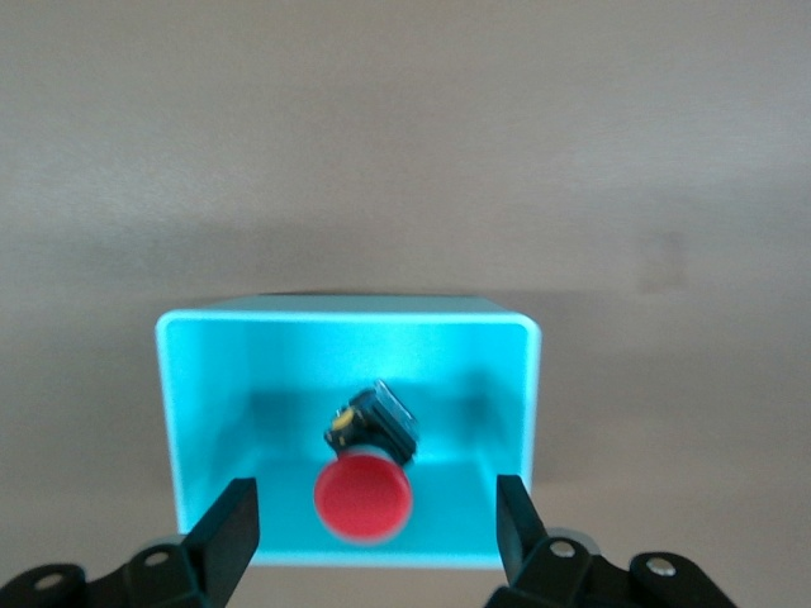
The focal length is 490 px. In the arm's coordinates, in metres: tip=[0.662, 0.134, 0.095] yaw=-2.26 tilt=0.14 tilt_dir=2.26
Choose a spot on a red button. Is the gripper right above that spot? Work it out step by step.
Red button: at (364, 500)
Where the gripper would land: (384, 456)
Gap right in the picture ≈ -0.007 m
Gap up in the picture ≈ -0.016 m
Picture right, in the arm's axes = (cos(yaw), sin(yaw)) = (cos(-2.26), sin(-2.26)) = (-0.636, -0.772)
Picture up, in the arm's axes = (-sin(yaw), cos(yaw)) = (0.772, -0.636)
Move = gap right * picture right + gap up * picture up = -0.007 * (-0.636, -0.772) + (-0.016) * (0.772, -0.636) = (-0.008, 0.016) m
Goal = tip + move = (0.662, 0.134) + (-0.008, 0.016) = (0.654, 0.150) m
Distance to move = sqrt((-0.008)^2 + 0.016^2) = 0.018 m
Lined up (within 0.02 m)? 0.018 < 0.02, so yes
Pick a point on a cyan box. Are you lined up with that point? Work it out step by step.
Cyan box: at (260, 370)
Where the gripper would land: (384, 456)
Gap right in the picture ≈ -0.071 m
Gap up in the picture ≈ 0.009 m
Picture right, in the arm's axes = (cos(yaw), sin(yaw)) = (cos(-2.26), sin(-2.26)) = (-0.636, -0.772)
Picture up, in the arm's axes = (-sin(yaw), cos(yaw)) = (0.772, -0.636)
Move = gap right * picture right + gap up * picture up = -0.071 * (-0.636, -0.772) + 0.009 * (0.772, -0.636) = (0.052, 0.049) m
Goal = tip + move = (0.662, 0.134) + (0.052, 0.049) = (0.714, 0.183) m
Distance to move = sqrt(0.052^2 + 0.049^2) = 0.071 m
Lined up (within 0.02 m)? 0.071 >= 0.02, so no
